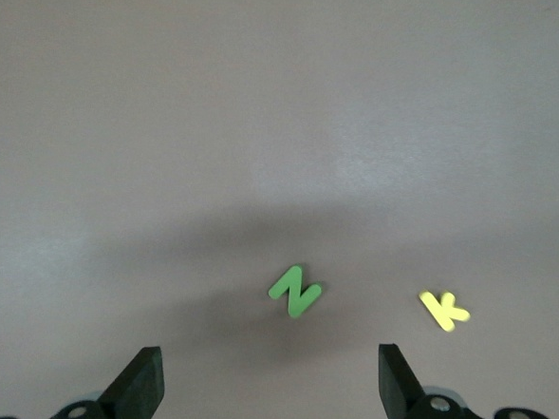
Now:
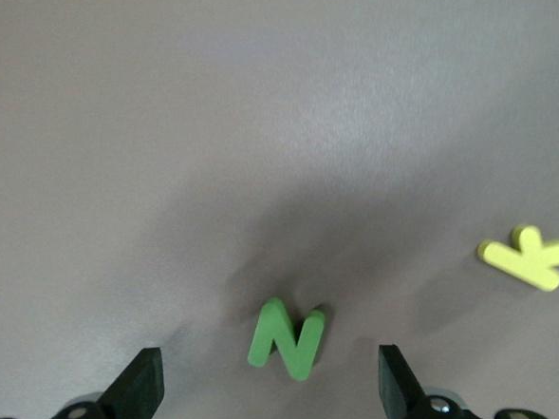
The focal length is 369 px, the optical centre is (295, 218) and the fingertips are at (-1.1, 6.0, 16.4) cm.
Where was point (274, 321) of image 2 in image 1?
[294, 277]
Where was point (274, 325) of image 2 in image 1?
[293, 279]
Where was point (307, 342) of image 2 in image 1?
[308, 296]
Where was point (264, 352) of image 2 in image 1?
[279, 291]
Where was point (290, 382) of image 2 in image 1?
[285, 316]
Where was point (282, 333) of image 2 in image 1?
[295, 286]
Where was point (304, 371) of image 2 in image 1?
[297, 312]
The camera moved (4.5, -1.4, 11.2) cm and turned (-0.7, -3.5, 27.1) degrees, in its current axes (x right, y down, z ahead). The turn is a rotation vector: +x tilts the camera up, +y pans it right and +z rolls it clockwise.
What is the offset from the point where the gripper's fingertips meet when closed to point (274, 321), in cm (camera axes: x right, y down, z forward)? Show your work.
Same point in image 1: (294, 277)
Lens distortion: small
With the camera's turn undone = (294, 277) rotated by (0.7, 3.5, -27.1) degrees = (342, 261)
Shift in x = 342 - 274 = 68 px
Pixels from centre = 342 - 295 = 47 px
Depth = (focal length · move right - pixels from centre · move ahead) / shift = (369 · 4.5 - 47 · 11.2) / 68 = (1660.5 - 526.4) / 68 = 1134.1 / 68 = 16.7 cm
Right of the camera = (x - centre x) · depth / focal length = (274 - 295) · 16.7 / 369 = -1.0 cm
Down from the camera = (y - centre y) · depth / focal length = (321 - 218) · 16.7 / 369 = 4.7 cm
From the fingertips = (right, down, depth) - fingertips = (-1.0, 4.7, 16.7) - (-1.1, 6.0, 16.4) = (0.1, -1.3, 0.3) cm
Between the fingers? maybe
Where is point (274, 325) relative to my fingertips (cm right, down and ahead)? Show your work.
Same point in image 1: (293, 279)
Lens distortion: small
With the camera's turn undone = (293, 279) rotated by (0.7, 3.5, -27.1) degrees = (342, 264)
Shift in x = 342 - 274 = 68 px
Pixels from centre = 342 - 295 = 47 px
Depth = (focal length · move right - pixels from centre · move ahead) / shift = (369 · 4.5 - 47 · 11.2) / 68 = (1660.5 - 526.4) / 68 = 1134.1 / 68 = 16.7 cm
Right of the camera = (x - centre x) · depth / focal length = (274 - 295) · 16.7 / 369 = -1.0 cm
Down from the camera = (y - centre y) · depth / focal length = (325 - 218) · 16.7 / 369 = 4.8 cm
From the fingertips = (right, down, depth) - fingertips = (-1.0, 4.8, 16.7) - (-1.1, 6.0, 16.4) = (0.1, -1.2, 0.3) cm
Between the fingers? maybe
